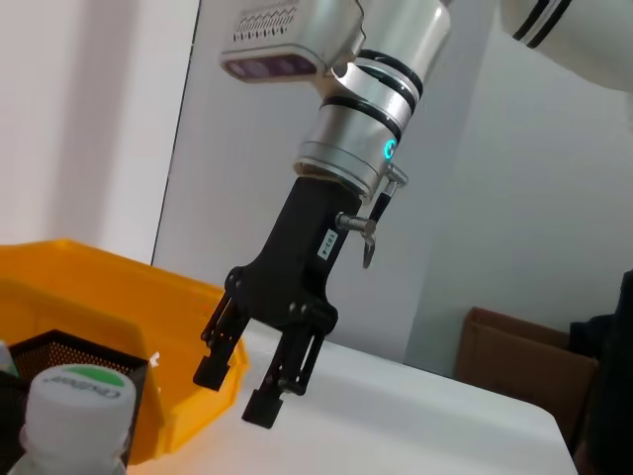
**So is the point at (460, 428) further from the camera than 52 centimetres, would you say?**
yes

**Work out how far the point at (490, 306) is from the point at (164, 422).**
251.8 centimetres

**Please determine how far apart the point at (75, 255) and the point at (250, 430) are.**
23.5 centimetres

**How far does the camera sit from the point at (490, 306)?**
275.5 centimetres

